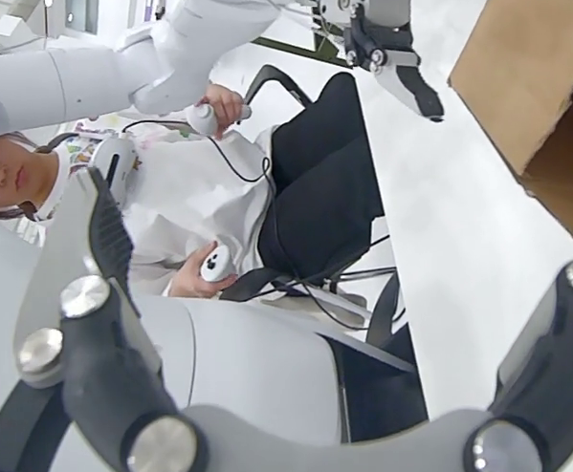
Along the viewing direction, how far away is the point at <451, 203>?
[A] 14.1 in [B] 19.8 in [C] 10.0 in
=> A
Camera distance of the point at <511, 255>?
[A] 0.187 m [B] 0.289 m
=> B
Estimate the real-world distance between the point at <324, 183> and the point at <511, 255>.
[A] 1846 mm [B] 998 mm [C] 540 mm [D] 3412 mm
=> C
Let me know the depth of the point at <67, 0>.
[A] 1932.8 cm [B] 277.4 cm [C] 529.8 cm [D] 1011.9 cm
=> C
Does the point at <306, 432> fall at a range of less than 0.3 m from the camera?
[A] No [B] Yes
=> A
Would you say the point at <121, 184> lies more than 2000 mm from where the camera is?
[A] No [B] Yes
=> A
